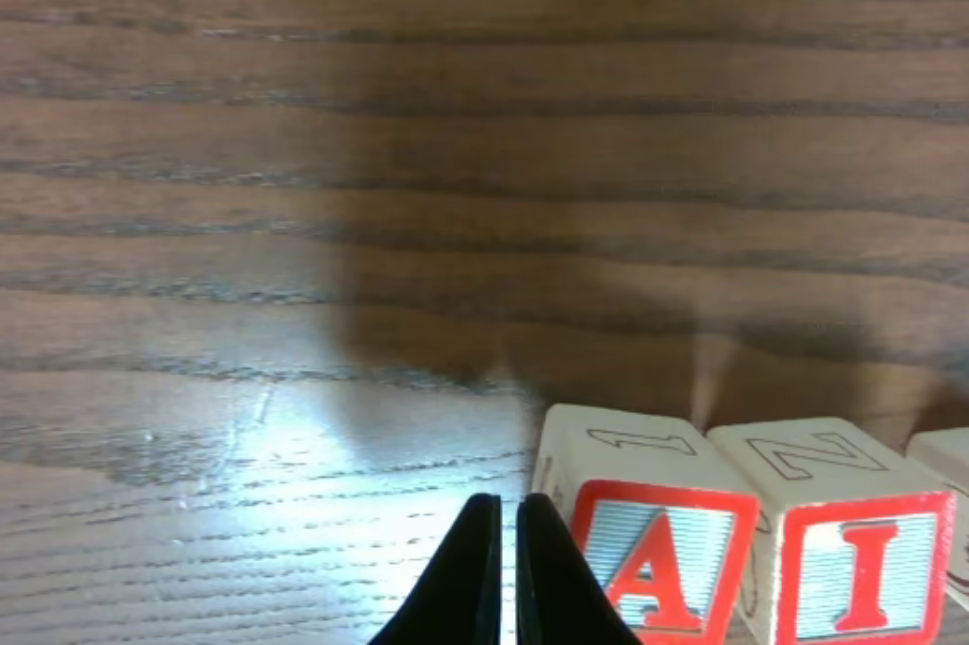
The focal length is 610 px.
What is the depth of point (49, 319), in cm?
10.6
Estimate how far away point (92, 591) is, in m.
0.118
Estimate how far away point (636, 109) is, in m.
0.108
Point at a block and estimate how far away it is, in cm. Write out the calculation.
Location: (844, 580)
Opposite edges: (756, 531), (951, 531)
Size in pixels = 951 - 756 = 195 px
True size ~ 3.1 cm
Distance = focal length * true size / size in pixels = 610 * 3.1 / 195 = 9.7 cm
